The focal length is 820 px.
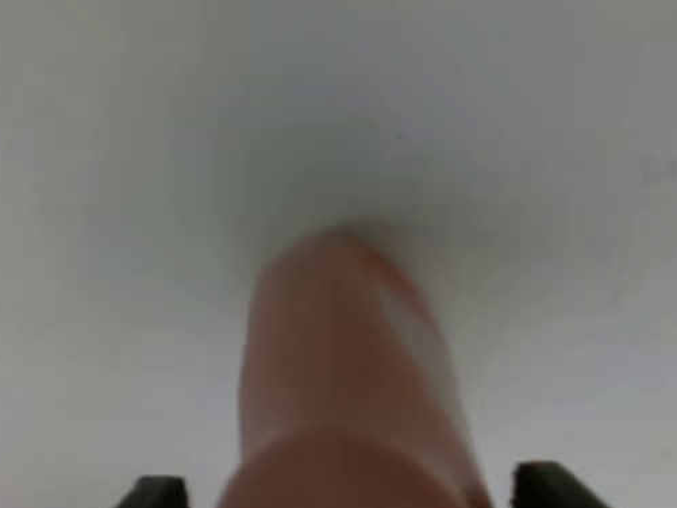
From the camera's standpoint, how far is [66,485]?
0.513 feet

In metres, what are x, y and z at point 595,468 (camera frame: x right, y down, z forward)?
(0.052, 0.044, 0.166)

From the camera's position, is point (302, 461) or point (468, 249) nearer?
point (302, 461)

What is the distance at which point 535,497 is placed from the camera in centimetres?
11.6

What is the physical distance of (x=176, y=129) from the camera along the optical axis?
0.137 metres

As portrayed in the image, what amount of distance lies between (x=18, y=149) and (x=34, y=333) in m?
0.033

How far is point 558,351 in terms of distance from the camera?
0.512ft

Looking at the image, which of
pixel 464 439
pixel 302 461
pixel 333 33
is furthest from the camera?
pixel 464 439

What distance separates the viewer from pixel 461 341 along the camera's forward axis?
15.4 cm

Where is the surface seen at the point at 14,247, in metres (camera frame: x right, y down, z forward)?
(-0.055, -0.001, 0.141)

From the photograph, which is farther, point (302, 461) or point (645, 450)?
point (645, 450)

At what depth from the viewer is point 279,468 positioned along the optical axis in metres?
0.100

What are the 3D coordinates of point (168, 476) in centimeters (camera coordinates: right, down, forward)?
(-2.3, 3.0, 11.1)

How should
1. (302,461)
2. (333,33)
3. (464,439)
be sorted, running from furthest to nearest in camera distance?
(464,439) > (333,33) > (302,461)

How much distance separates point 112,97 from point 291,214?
1.36 inches

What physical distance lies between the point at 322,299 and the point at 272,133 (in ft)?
0.095

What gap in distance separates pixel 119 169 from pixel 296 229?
0.031 meters

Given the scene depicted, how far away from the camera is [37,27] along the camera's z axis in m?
0.130

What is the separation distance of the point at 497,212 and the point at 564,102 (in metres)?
0.022

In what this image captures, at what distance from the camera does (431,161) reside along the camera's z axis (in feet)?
0.466

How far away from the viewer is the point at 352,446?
0.100 meters

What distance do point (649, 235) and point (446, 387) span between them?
0.046 meters
